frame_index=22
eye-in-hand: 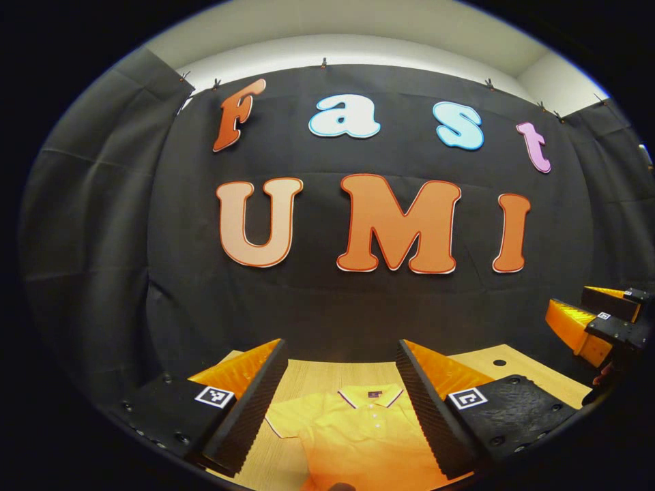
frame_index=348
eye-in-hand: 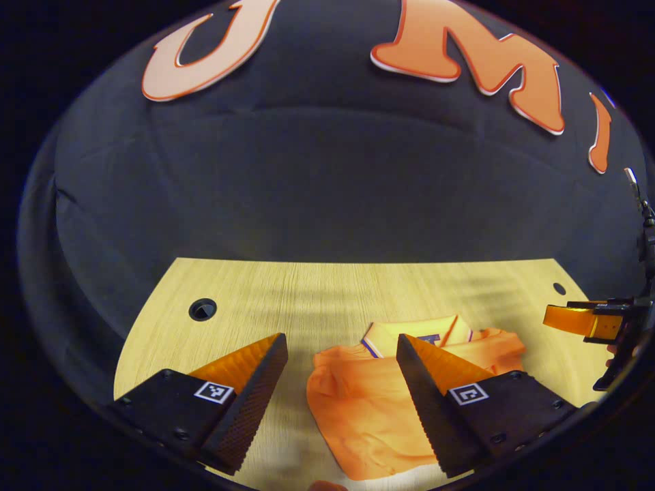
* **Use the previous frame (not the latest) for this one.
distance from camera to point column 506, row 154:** 0.545 m.
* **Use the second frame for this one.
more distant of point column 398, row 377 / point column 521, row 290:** Point column 521, row 290.
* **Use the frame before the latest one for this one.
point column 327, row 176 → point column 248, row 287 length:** 0.485 m.
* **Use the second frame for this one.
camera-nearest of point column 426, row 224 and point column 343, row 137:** Point column 343, row 137.
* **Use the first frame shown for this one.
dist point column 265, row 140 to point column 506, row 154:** 0.897 m.
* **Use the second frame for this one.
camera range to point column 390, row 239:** 0.391 m.
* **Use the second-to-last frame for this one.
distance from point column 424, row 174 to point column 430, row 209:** 0.128 m.
